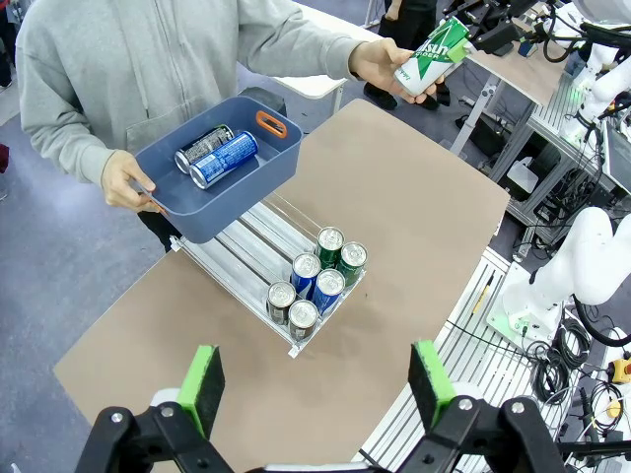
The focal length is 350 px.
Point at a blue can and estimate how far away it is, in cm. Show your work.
Pixel: (229, 157)
Edges: (193, 180), (255, 141)
Apparent size = √((255 - 193)² + (180 - 141)²) = 73 px
Real size ≈ 13.8 cm
Distance from the camera = focal length × real size / apparent size = 350 × 13.8 / 73 = 66.2 cm
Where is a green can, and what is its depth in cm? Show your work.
Pixel: (353, 255)
Edges: (339, 261), (363, 267)
Apparent size = √((363 - 339)² + (267 - 261)²) = 25 px
Real size ≈ 4.7 cm
Distance from the camera = focal length × real size / apparent size = 350 × 4.7 / 25 = 65.8 cm
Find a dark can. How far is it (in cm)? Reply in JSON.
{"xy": [220, 135], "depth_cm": 65.0}
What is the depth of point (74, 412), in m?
1.236
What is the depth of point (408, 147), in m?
1.033
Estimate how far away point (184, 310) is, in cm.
71.6
